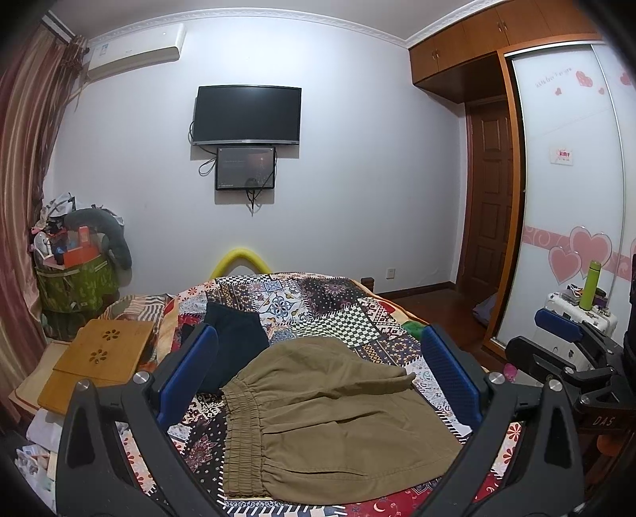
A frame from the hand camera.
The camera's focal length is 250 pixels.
Prompt: what depth is the point at 173,273 at
A: 2.4 m
B: 1.5 m
Response: B

Prompt: Depth of the point at 366,443 from the viewer?
A: 0.3 m
B: 0.8 m
C: 0.5 m
D: 0.2 m
Response: A

Prompt: Report the point-to-point distance between the point at 366,443 and the point at 218,225.
A: 14.3 m
B: 1.6 m
C: 3.3 m
D: 6.9 m
Response: B

